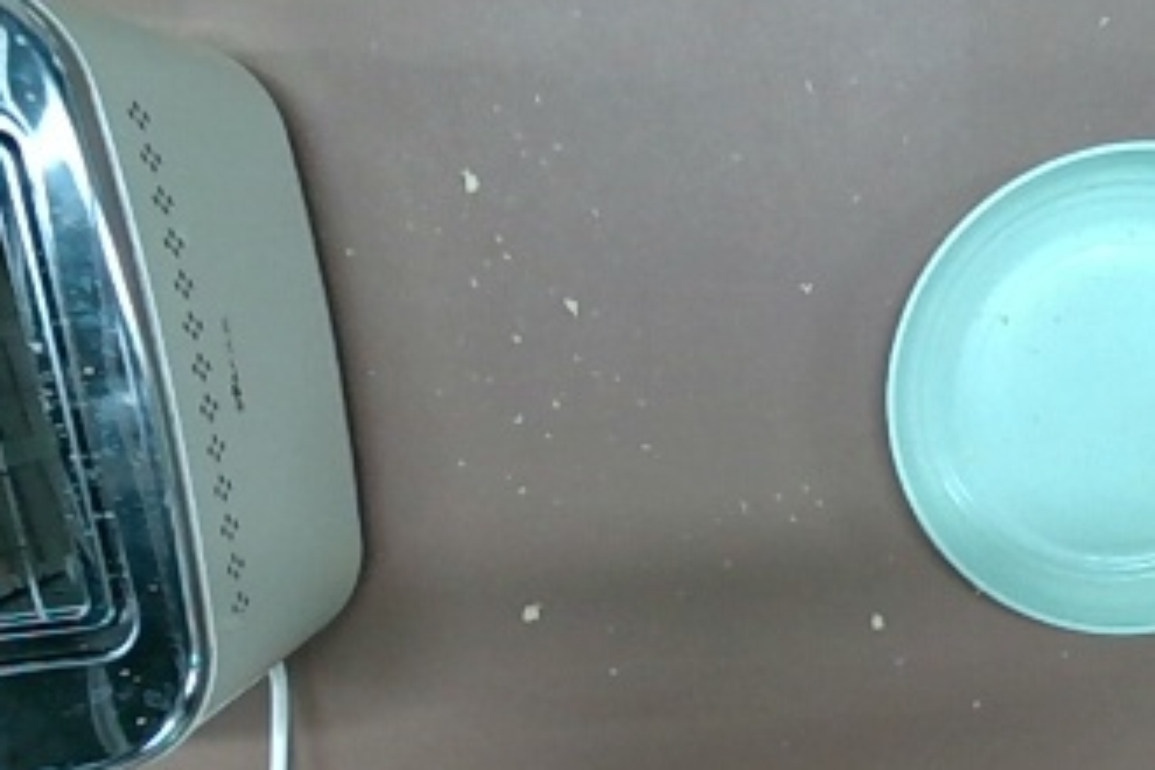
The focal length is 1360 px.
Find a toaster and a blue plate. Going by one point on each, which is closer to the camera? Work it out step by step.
Toaster: pixel (57, 190), depth ≈ 38.8 cm
Blue plate: pixel (1135, 355), depth ≈ 55.6 cm
Depths: 38.8 < 55.6
Answer: toaster
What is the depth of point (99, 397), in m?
0.399
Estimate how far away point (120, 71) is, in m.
0.413
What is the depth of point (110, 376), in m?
0.398
